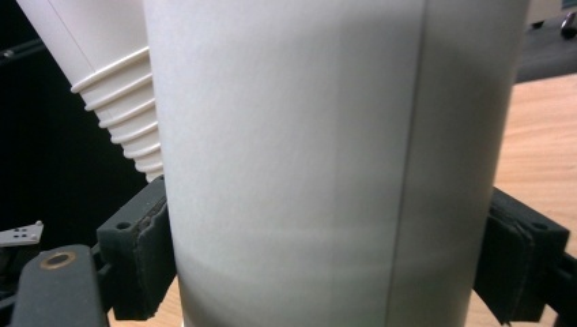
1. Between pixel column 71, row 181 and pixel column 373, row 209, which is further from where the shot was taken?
pixel column 71, row 181
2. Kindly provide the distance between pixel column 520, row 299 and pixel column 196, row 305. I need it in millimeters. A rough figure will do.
74
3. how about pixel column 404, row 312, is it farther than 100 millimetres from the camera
Nope.
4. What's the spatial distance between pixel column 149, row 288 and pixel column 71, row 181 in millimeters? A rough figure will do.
1490
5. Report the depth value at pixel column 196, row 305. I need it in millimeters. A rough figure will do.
69
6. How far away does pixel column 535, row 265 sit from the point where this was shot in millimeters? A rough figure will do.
63
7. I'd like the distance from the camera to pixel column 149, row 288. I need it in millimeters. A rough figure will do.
68
